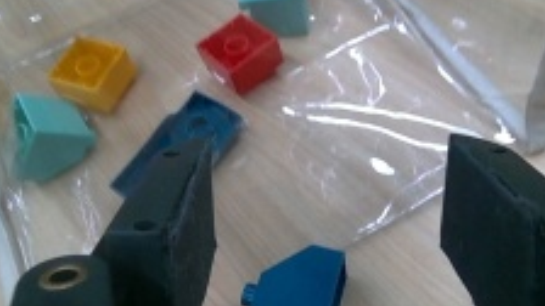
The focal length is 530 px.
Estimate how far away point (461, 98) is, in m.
0.263
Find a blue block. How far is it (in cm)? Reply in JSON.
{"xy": [293, 302], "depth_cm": 19.2}
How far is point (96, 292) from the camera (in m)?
0.064
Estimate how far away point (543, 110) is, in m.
0.220
